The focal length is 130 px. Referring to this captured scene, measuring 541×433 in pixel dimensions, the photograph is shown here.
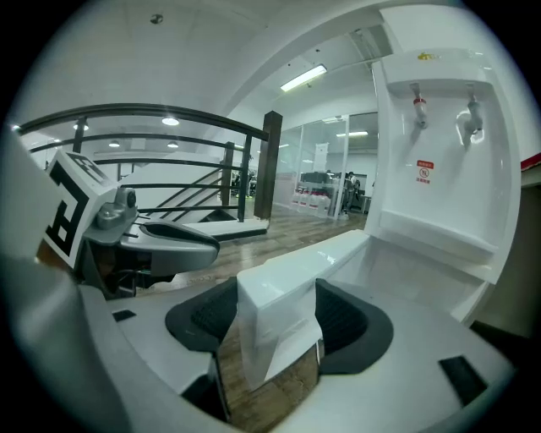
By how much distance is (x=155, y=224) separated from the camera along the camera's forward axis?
11.7 cm

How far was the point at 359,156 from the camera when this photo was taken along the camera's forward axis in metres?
4.743

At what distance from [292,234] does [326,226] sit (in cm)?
89.7

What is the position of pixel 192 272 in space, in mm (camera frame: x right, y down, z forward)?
(-440, 296, 589)

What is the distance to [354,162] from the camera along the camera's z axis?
196.41 inches

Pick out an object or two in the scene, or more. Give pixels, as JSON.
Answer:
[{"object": "white water dispenser", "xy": [439, 144]}]

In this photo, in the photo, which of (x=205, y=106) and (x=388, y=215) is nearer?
(x=388, y=215)

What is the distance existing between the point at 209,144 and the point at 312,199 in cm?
240.7

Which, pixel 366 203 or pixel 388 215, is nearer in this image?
pixel 388 215

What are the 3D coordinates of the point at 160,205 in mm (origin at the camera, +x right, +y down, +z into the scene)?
(-1988, -227, 1790)

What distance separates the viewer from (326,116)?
252.1cm

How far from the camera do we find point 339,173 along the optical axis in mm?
2575

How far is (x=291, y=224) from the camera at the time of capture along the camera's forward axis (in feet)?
5.929

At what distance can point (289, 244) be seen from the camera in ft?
3.678

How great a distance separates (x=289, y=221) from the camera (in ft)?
6.404

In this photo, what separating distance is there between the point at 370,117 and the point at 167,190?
449.6 centimetres

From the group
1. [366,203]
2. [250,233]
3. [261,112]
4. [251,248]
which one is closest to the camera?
[251,248]

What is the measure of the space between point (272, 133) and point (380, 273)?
140.3 cm
